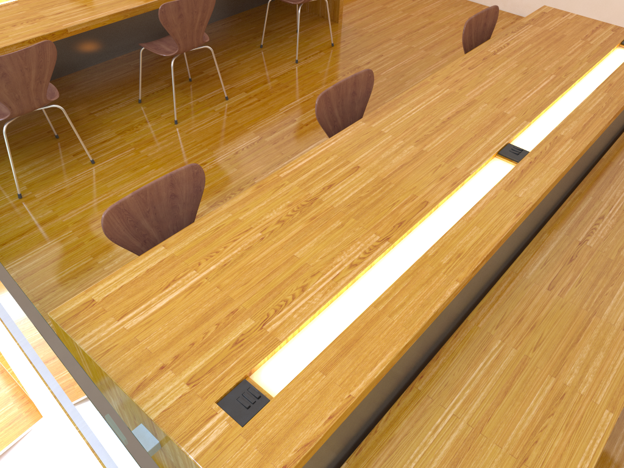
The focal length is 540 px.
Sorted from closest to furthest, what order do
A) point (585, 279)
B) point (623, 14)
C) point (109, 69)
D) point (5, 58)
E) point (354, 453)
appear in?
point (354, 453) → point (585, 279) → point (5, 58) → point (109, 69) → point (623, 14)

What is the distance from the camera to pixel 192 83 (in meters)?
3.62

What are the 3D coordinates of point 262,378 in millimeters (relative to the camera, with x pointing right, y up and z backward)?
(-120, -354, -1326)

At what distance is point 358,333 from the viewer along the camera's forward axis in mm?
1408

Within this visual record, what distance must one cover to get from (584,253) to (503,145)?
528mm

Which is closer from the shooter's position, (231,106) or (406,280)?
(406,280)

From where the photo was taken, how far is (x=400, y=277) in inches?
61.4

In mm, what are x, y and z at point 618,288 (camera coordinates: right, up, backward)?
(1126, -200, -1983)

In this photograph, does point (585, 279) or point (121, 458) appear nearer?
point (121, 458)

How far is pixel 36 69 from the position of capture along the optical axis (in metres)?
2.46

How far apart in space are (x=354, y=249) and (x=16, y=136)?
241cm

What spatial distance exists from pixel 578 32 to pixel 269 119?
1.80m

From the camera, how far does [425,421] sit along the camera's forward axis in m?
1.57

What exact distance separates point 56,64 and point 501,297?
125 inches

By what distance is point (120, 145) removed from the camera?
306 centimetres

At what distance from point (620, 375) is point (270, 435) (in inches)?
46.6

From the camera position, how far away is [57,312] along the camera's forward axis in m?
1.42

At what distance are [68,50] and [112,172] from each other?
1.26 meters

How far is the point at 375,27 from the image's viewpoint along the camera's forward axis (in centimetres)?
443

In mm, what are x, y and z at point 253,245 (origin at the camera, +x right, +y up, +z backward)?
(-176, -34, -1636)

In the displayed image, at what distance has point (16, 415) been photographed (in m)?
5.03

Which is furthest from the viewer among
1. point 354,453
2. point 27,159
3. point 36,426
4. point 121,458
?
point 36,426

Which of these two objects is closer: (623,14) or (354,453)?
(354,453)
